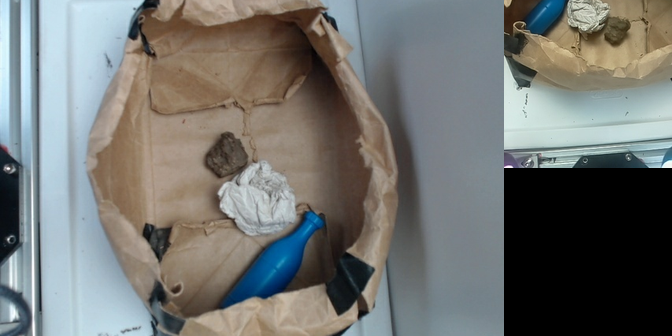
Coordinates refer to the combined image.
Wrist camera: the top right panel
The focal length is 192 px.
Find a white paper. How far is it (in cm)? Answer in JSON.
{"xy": [587, 10], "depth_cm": 25.5}
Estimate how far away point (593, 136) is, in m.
0.28
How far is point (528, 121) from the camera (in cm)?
28.7
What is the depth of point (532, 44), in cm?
17.0
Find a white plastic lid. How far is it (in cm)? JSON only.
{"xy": [599, 117], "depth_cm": 28.3}
